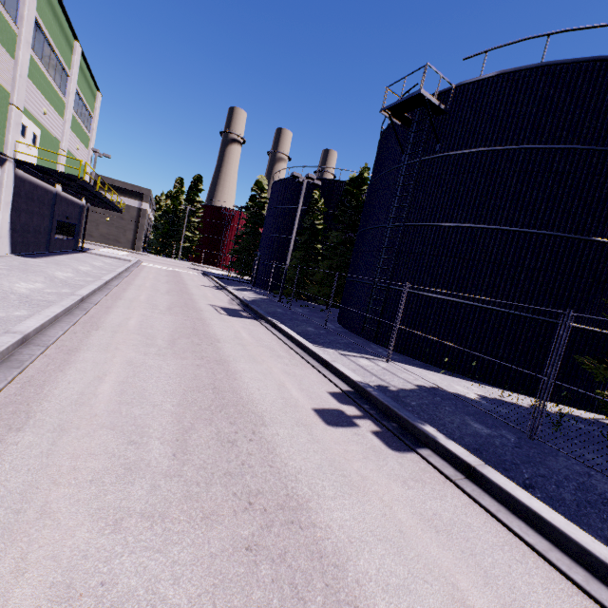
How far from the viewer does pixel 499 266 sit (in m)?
11.9

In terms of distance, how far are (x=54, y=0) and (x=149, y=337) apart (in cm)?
2272

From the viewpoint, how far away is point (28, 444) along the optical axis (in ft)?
12.1

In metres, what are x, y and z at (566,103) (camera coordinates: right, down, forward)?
(9.52, -7.29, 11.02)

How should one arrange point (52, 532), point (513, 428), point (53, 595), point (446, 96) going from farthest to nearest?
point (446, 96) → point (513, 428) → point (52, 532) → point (53, 595)

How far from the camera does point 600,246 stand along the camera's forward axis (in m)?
10.7

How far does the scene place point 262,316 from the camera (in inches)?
616

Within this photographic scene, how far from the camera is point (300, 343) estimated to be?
1132 centimetres

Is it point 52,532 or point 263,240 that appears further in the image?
point 263,240

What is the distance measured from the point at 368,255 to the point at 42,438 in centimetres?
1563

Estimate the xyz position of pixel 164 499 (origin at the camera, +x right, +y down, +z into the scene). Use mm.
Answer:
(-1531, 2147, 3344)

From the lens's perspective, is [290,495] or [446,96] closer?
[290,495]

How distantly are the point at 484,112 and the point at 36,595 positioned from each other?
17135 millimetres

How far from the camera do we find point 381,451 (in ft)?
17.6

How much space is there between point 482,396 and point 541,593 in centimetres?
752

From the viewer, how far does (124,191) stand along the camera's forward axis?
51156 millimetres

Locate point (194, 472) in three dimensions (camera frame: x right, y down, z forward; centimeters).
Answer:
(-139, 213, 384)

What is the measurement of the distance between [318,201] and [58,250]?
22.6m

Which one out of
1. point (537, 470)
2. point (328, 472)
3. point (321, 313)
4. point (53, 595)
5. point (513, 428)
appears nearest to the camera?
point (53, 595)

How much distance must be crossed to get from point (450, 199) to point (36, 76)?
2314 cm

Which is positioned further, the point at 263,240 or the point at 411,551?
the point at 263,240

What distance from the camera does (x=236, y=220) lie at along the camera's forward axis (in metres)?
61.3

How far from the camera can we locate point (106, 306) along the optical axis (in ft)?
36.9
